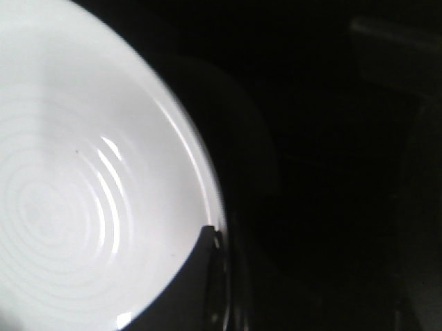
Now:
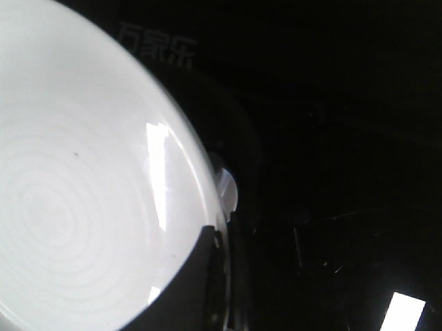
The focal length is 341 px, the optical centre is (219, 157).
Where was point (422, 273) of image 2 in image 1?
out of view
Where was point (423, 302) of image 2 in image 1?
out of view
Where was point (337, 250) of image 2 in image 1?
out of view
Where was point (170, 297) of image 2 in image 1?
on the gripper
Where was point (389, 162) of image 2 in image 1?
out of view
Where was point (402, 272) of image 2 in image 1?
out of view
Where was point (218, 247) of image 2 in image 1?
on the gripper
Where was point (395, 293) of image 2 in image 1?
out of view
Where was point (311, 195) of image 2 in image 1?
out of view
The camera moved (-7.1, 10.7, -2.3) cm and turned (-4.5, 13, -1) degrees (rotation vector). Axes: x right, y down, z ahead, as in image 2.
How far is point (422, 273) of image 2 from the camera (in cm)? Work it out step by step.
Match in image 1: out of view, so can't triangulate
Estimated depth ≈ 16.8 cm
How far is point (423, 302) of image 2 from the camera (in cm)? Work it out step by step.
Match in image 1: out of view, so can't triangulate
Estimated depth ≈ 17.0 cm
